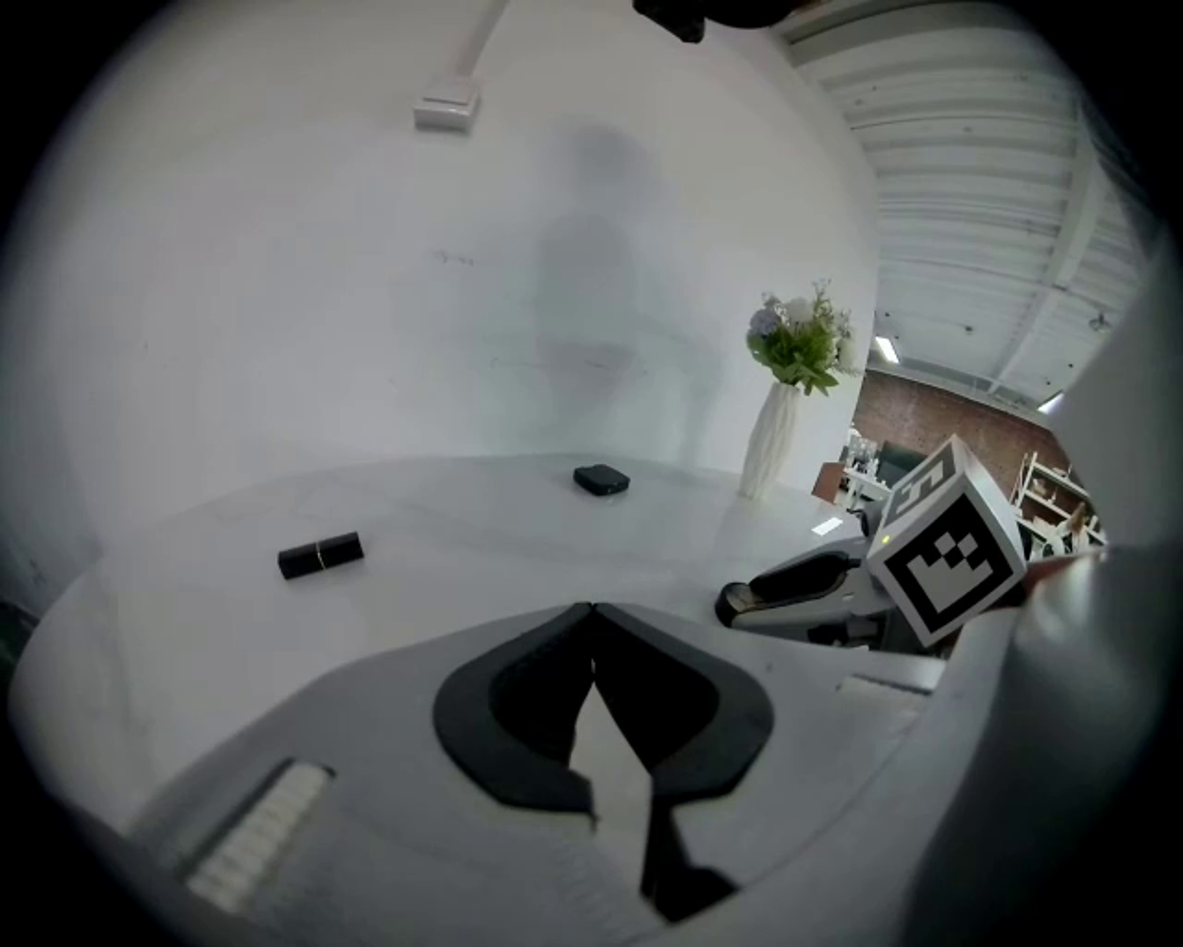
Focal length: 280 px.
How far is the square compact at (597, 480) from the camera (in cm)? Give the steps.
True size ≈ 8.3 cm
Edges: (573, 480), (629, 480)
Apparent size = 629 - 573 = 56 px
Distance from the camera = focal length * true size / apparent size = 280 * 8.3 / 56 = 41.5 cm
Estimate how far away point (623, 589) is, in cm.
23.4
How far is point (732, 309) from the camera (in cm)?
58.0
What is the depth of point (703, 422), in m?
0.673
